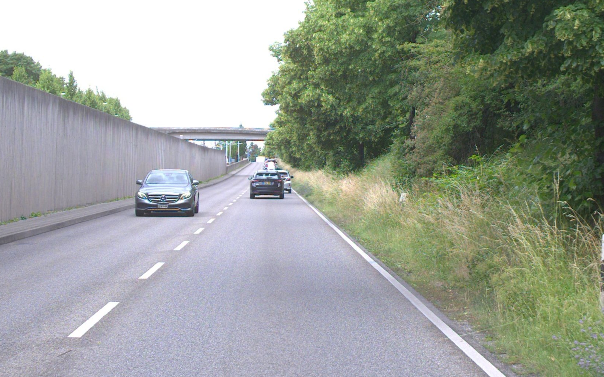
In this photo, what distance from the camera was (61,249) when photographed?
23045 mm

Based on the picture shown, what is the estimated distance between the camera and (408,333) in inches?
468

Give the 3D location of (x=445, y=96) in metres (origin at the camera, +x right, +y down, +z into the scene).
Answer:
(3.57, -2.29, 31.48)

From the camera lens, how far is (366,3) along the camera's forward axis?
35927 millimetres

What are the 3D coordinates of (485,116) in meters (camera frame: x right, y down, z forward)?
(4.23, -1.66, 29.20)

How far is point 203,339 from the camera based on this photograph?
11335 mm

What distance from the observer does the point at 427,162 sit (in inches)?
1204

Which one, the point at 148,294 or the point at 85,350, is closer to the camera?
the point at 85,350

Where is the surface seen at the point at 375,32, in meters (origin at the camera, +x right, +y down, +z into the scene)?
(1.97, -4.16, 33.94)

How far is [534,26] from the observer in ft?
46.3

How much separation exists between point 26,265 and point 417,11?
1722 cm

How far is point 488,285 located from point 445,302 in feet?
1.88

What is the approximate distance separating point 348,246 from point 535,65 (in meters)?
11.4

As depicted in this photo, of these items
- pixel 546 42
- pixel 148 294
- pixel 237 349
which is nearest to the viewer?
pixel 237 349

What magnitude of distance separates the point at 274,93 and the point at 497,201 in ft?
116

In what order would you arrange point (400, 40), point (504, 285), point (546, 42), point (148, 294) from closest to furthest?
point (504, 285)
point (546, 42)
point (148, 294)
point (400, 40)

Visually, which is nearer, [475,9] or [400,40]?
[475,9]

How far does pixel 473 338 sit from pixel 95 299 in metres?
4.94

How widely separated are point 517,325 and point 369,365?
2157 mm

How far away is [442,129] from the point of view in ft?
101

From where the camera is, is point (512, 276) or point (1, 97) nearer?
point (512, 276)

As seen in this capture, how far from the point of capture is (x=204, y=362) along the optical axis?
9.94 m

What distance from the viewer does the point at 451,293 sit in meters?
15.5
